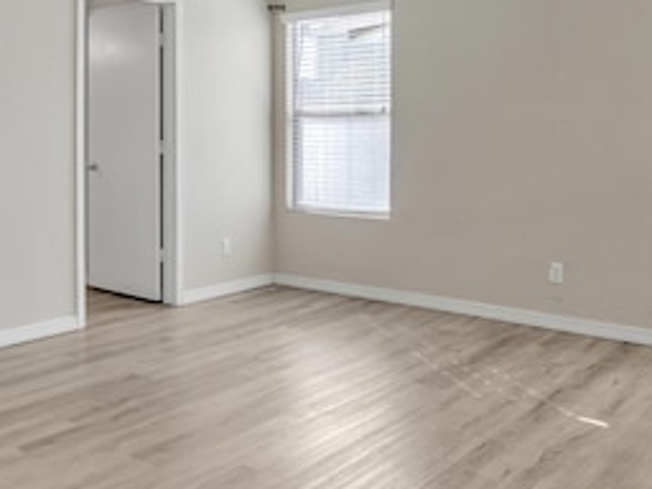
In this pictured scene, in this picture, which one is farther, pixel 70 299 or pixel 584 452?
pixel 70 299

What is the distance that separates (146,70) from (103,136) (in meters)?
0.70

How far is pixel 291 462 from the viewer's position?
3.16 metres

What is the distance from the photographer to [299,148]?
6.46 meters

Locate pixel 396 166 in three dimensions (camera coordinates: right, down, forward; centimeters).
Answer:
(49, -58, 588)

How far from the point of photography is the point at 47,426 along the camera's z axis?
3.39 metres

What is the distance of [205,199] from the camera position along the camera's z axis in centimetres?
591

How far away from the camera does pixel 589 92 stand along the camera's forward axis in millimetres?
5087

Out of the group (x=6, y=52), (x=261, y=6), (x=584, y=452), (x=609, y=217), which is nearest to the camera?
(x=584, y=452)

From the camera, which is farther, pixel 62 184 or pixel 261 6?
pixel 261 6

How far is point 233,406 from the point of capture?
374 cm

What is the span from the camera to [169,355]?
451cm

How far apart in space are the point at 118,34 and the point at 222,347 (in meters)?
2.60

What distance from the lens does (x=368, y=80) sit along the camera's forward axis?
5.97 m

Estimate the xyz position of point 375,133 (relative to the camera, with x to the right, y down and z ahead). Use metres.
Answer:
(0.35, -0.84, 5.99)

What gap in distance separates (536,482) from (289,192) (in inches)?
148

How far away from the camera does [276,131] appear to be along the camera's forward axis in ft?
21.3

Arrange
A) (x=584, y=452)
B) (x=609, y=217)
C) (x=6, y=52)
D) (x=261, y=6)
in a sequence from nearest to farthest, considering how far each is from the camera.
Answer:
(x=584, y=452) < (x=6, y=52) < (x=609, y=217) < (x=261, y=6)

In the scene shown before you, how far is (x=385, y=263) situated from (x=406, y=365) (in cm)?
162

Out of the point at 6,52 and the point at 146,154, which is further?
the point at 146,154

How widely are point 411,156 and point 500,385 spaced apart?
2093 mm

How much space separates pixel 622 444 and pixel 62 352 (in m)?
2.84

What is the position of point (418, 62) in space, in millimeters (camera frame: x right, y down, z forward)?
(644, -1309, 5674)
